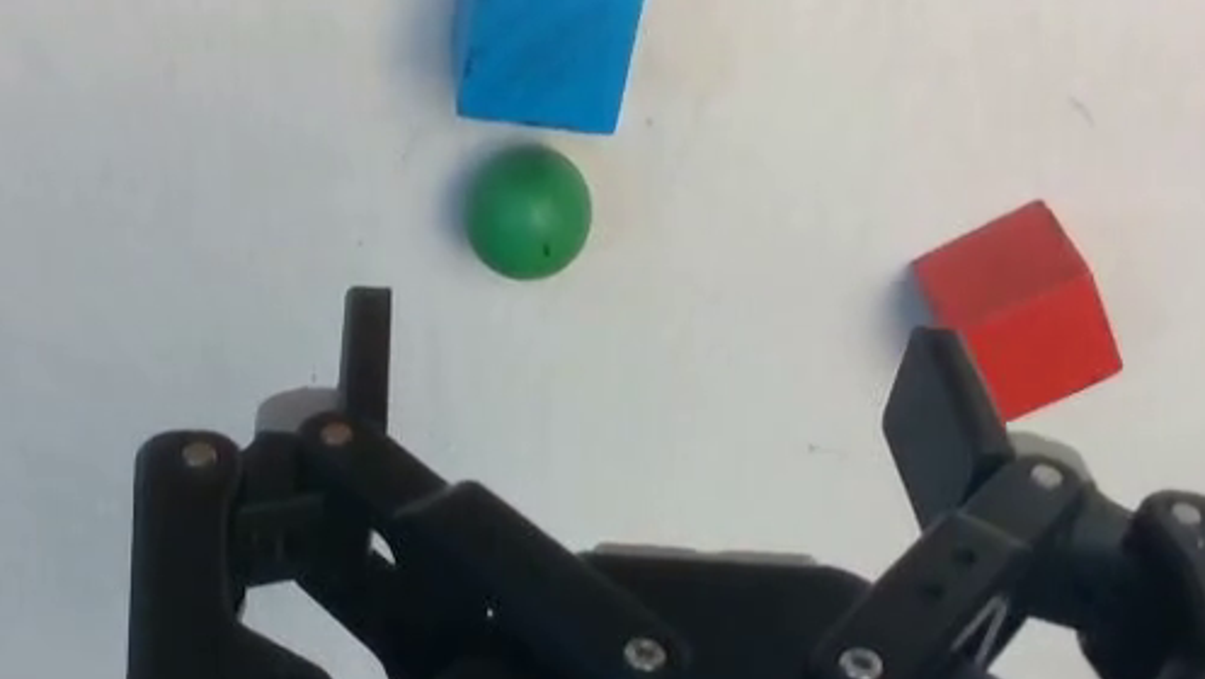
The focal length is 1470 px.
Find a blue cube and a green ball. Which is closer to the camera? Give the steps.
Blue cube: pixel (546, 20), depth ≈ 42.1 cm
Green ball: pixel (529, 202), depth ≈ 48.1 cm
Compare the depths: 42.1 < 48.1
Answer: blue cube
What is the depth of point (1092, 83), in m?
0.499
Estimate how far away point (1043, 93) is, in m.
0.501
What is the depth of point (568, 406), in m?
0.582
